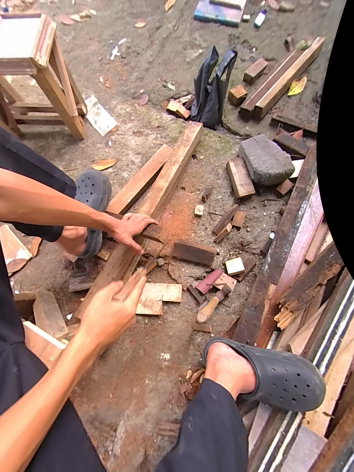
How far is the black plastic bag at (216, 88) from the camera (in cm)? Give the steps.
Endpoints: (230, 48), (211, 129)
Physical size ≈ 34.2 cm
Size in the image = sqrt((230 - 211)^2 + (129 - 48)^2) = 83 px
Focal length ≈ 190 px
Depth = focal length * physical size / size in the image = 190 * 34.2 / 83 = 78.3 cm
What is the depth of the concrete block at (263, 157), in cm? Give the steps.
Endpoints: (254, 136), (279, 184)
Physical size ≈ 20.0 cm
Size in the image = sqrt((279 - 254)^2 + (184 - 136)^2) = 54 px
Depth = focal length * physical size / size in the image = 190 * 20.0 / 54 = 70.4 cm
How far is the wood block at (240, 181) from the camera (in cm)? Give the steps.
Endpoints: (233, 158), (246, 198)
Physical size ≈ 16.4 cm
Size in the image = sqrt((246 - 233)^2 + (198 - 158)^2) = 42 px
Depth = focal length * physical size / size in the image = 190 * 16.4 / 42 = 74.2 cm
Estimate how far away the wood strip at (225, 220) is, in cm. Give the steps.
Endpoints: (238, 205), (212, 233)
Physical size ≈ 14.5 cm
Size in the image = sqrt((238 - 212)^2 + (233 - 205)^2) = 38 px
Depth = focal length * physical size / size in the image = 190 * 14.5 / 38 = 72.5 cm
